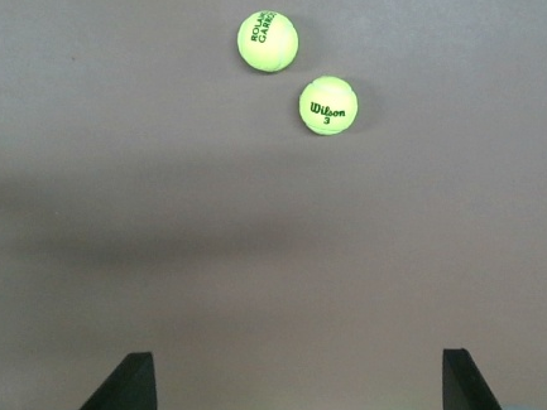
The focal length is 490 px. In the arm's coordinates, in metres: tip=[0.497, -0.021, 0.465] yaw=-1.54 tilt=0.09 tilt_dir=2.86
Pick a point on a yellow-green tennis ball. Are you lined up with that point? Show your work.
Yellow-green tennis ball: pixel (268, 37)
Going straight down, the gripper lands at: (329, 152)
Error right in the image ≈ -0.063 m
Error up in the image ≈ 0.137 m
Image right, in the arm's axes = (cos(yaw), sin(yaw)) = (cos(-1.54), sin(-1.54)) = (0.031, -1.000)
Image up, in the arm's axes = (-sin(yaw), cos(yaw)) = (1.000, 0.031)
Move = error right · image right + error up · image up = -0.063 · (0.031, -1.000) + 0.137 · (1.000, 0.031) = (0.135, 0.067) m
Target = tip + move = (0.497, -0.021) + (0.135, 0.067) = (0.632, 0.046) m
Length of the move = √(0.135² + 0.067²) = 0.151 m
Lined up (within 0.02 m)? 0.151 ≥ 0.02, so no
